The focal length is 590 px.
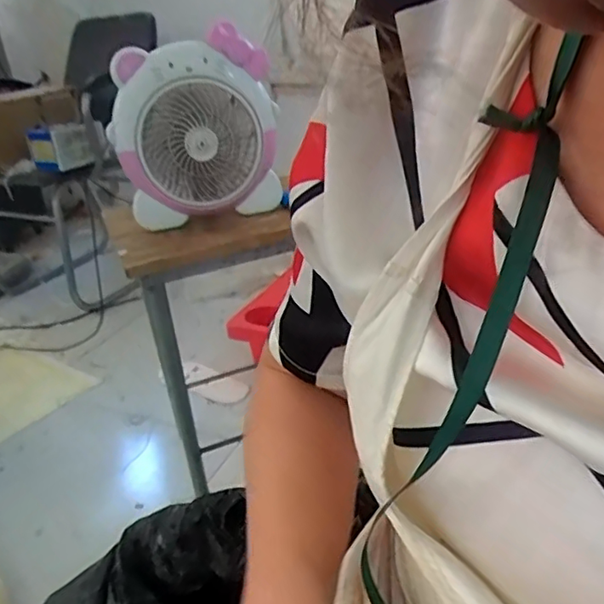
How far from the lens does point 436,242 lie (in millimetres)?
224

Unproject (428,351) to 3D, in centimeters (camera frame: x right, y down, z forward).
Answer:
(4.9, 1.9, 23.0)

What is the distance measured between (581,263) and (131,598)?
694 mm

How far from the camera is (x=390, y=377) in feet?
0.79

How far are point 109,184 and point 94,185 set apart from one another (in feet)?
0.59

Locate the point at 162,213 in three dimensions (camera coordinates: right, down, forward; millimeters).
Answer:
(-219, -138, 922)

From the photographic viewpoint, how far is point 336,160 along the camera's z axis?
0.25 metres

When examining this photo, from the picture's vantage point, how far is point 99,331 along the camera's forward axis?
1733mm

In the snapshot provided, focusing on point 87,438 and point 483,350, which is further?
point 87,438

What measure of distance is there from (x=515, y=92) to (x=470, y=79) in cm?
1.7

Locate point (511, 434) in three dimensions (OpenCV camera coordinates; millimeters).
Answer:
(79, 50, 221)

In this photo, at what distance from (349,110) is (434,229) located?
6.4 centimetres

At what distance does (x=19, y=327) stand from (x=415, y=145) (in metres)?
1.77

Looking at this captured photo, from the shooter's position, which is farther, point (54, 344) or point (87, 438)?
point (54, 344)

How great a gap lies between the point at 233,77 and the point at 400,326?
0.75 meters

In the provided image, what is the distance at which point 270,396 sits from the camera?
38.4 centimetres

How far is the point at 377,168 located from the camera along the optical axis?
0.25 meters

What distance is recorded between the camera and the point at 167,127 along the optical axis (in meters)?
0.89

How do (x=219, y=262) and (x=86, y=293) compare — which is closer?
(x=219, y=262)

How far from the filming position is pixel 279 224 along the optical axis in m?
0.94

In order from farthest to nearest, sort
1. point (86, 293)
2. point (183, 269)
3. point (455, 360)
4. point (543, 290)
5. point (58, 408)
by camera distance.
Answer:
point (86, 293)
point (58, 408)
point (183, 269)
point (455, 360)
point (543, 290)

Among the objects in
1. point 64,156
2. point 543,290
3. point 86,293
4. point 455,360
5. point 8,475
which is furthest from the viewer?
point 86,293

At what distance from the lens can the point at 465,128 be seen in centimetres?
21.6
